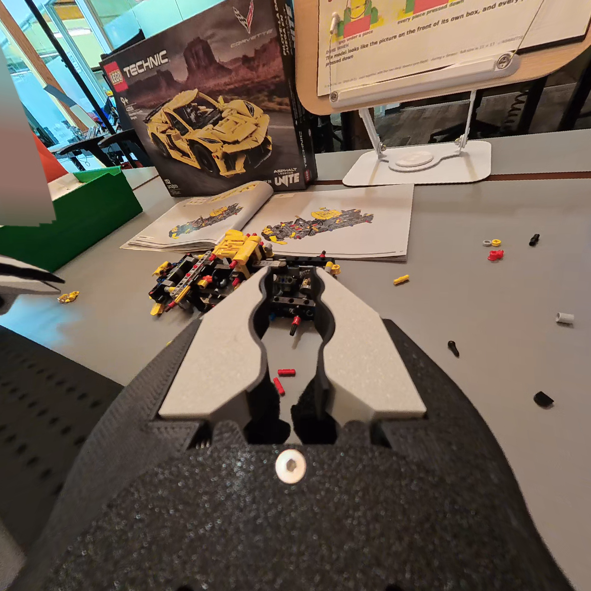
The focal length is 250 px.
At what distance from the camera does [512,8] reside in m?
0.252

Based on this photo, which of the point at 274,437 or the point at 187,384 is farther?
the point at 274,437

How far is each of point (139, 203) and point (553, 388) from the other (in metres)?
0.848

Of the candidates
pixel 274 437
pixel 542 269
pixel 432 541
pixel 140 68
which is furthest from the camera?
pixel 140 68

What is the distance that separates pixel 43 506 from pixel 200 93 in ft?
1.839

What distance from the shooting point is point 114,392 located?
225mm

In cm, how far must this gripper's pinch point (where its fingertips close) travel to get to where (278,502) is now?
12.0

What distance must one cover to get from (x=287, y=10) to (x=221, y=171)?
0.883 feet

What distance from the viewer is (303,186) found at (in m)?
0.480

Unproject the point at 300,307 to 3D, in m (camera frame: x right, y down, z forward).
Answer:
(0.005, 0.011, 0.239)

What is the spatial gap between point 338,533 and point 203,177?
638 mm

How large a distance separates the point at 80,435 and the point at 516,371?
0.332 metres

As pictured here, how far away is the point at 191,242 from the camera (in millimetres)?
399

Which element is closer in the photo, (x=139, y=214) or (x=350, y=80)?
(x=350, y=80)

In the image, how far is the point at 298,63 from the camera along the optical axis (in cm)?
37.6

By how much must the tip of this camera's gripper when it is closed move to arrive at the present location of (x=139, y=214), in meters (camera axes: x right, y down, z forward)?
(-0.383, -0.185, 0.459)

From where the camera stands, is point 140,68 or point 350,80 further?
point 140,68

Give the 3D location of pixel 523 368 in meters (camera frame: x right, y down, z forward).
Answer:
(0.163, 0.052, 0.177)

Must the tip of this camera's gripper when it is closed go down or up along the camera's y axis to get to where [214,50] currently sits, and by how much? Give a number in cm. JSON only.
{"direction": "up", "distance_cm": 36.1}

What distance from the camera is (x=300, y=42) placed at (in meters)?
0.364

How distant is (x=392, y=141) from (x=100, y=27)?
17.166ft

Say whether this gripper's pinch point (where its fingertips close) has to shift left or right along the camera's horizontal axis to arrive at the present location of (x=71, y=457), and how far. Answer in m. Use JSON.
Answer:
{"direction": "left", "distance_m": 0.164}

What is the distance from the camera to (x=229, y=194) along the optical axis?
0.519 meters

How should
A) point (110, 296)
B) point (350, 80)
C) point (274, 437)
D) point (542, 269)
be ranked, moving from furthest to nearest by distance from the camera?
point (110, 296)
point (350, 80)
point (542, 269)
point (274, 437)

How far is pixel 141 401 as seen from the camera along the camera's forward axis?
2.59 inches

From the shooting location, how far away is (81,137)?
303.8 cm

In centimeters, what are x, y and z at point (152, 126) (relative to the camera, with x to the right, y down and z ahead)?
(-29.8, -35.3, 51.7)
